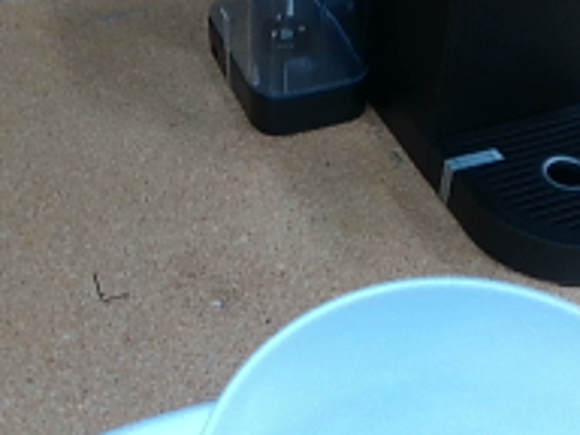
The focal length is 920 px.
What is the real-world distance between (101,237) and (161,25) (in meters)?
0.210

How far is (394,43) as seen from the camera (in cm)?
53.0

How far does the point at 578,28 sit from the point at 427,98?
0.292 feet

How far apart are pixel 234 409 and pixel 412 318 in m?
0.032

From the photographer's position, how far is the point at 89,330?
17.98 inches

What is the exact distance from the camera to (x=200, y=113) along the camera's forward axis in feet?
1.912

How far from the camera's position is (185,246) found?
49.8cm

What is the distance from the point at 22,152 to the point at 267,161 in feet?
0.472

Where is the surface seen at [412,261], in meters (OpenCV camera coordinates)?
(0.065, 0.023, 0.491)

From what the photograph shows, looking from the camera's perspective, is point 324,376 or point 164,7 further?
point 164,7

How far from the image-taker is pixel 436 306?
5.52 inches

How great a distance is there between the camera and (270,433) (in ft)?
0.472

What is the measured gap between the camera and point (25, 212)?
20.32 inches

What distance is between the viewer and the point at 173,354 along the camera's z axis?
446 mm

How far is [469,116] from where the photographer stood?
515 millimetres

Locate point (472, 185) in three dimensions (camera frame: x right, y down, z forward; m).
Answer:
(0.098, -0.017, 0.492)

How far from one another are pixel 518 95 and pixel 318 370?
404mm

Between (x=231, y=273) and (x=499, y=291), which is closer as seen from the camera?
(x=499, y=291)

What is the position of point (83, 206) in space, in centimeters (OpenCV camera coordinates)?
(-11.5, -0.6, 52.0)

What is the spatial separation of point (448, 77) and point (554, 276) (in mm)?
119

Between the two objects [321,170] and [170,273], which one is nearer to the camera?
[170,273]

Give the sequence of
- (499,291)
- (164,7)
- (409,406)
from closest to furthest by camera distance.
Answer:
(499,291)
(409,406)
(164,7)

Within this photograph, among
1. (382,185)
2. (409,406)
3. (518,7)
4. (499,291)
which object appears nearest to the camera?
(499,291)
